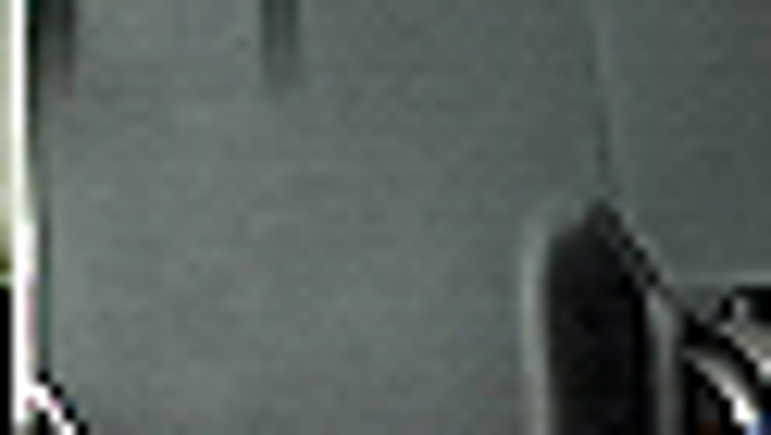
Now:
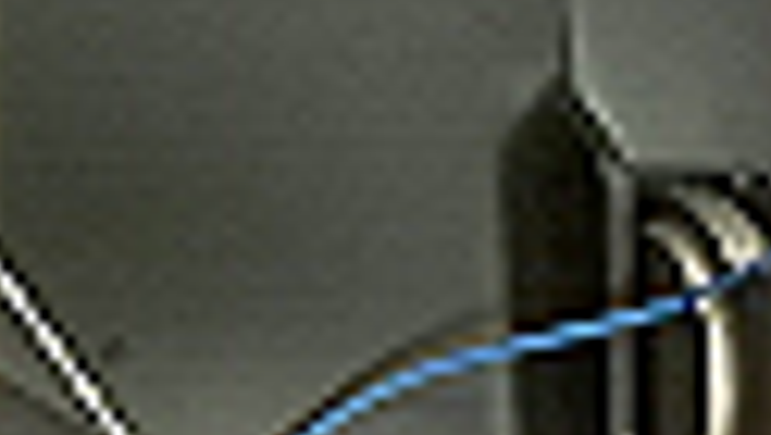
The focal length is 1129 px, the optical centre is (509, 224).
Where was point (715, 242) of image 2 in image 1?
[764, 381]
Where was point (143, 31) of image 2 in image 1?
[194, 175]
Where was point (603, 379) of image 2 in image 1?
out of view
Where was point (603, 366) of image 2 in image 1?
out of view
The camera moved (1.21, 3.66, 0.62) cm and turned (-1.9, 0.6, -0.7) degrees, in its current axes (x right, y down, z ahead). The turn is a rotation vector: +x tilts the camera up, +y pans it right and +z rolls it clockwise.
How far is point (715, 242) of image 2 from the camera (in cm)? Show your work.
Match in image 1: (764, 381)
Lens distortion: small
Corrected for the turn = (764, 381) rotated by (1.9, -0.6, 0.7) degrees = (749, 346)
Shift in y = 346 - 242 = 104 px
Pixels from centre = 346 - 224 = 122 px
Depth = (focal length * move down - pixels from centre * move ahead) / shift = (1129 * 3.66 - 122 * 0.62) / 104 = (4132.14 - 75.64) / 104 = 4056.5 / 104 = 39.0 cm
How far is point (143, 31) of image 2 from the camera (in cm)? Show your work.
Match in image 1: (194, 175)
Lens distortion: small
Corrected for the turn = (194, 175) rotated by (1.9, -0.6, 0.7) degrees = (181, 133)
Shift in y = 133 - 31 = 102 px
Pixels from centre = 133 - 224 = -91 px
Depth = (focal length * move down - pixels from centre * move ahead) / shift = (1129 * 3.66 - (-91) * 0.62) / 102 = (4132.14 - (-56.42)) / 102 = 4188.56 / 102 = 41.1 cm
